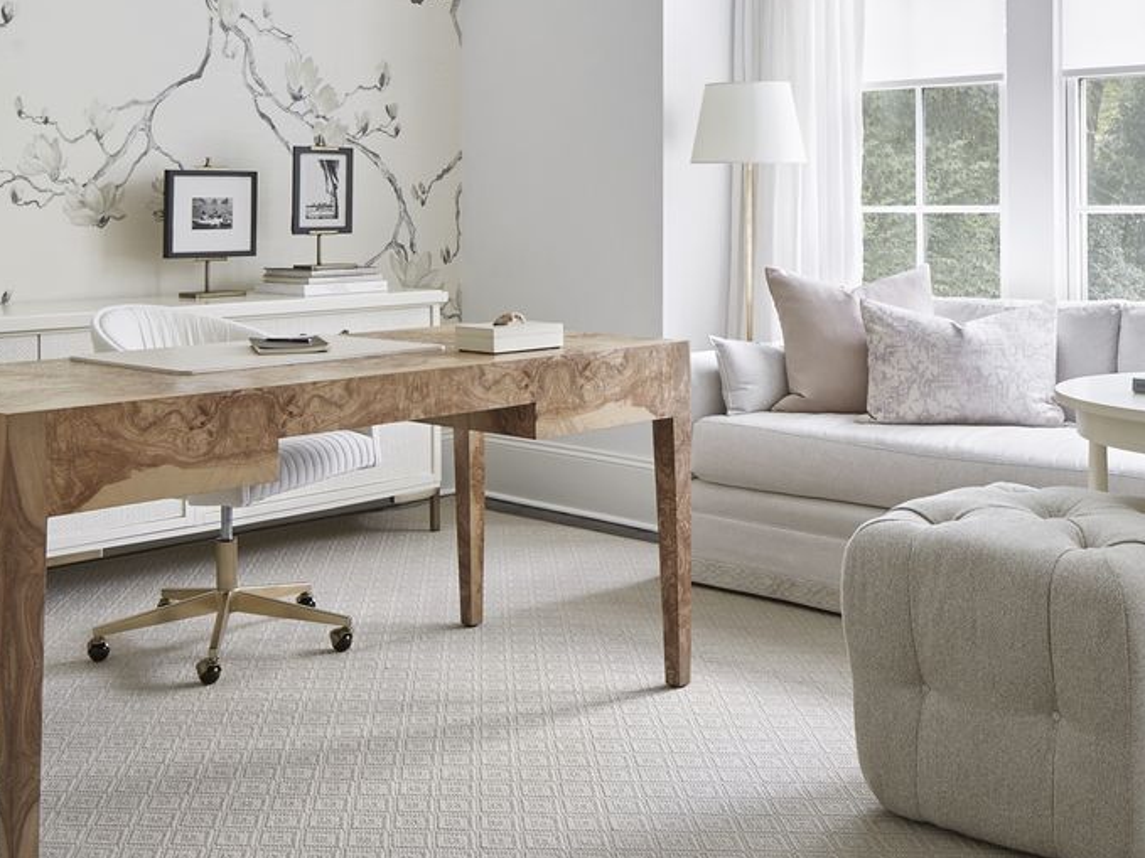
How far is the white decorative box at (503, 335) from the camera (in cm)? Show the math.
Endpoints: (454, 341), (565, 334)
Real size ≈ 23.3 cm
Size in pixels = sqrt((565 - 454)^2 + (341 - 334)^2) = 111 px
Focal length ≈ 1440 px
Distance from the camera = focal length * real size / size in pixels = 1440 * 23.3 / 111 = 302.3 cm
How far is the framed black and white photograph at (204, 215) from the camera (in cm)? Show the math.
Endpoints: (162, 214), (257, 214)
Real size ≈ 29.9 cm
Size in pixels = 257 - 162 = 95 px
Distance from the camera = focal length * real size / size in pixels = 1440 * 29.9 / 95 = 453.2 cm
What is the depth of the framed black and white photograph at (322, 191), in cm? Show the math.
Endpoints: (322, 147), (322, 235)
Real size ≈ 29.8 cm
Size in pixels = 235 - 147 = 88 px
Distance from the camera = focal length * real size / size in pixels = 1440 * 29.8 / 88 = 487.6 cm
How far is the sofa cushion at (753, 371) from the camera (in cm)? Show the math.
Endpoints: (745, 340), (745, 414)
Real size ≈ 21.6 cm
Size in pixels = 414 - 340 = 74 px
Distance from the camera = focal length * real size / size in pixels = 1440 * 21.6 / 74 = 420.3 cm
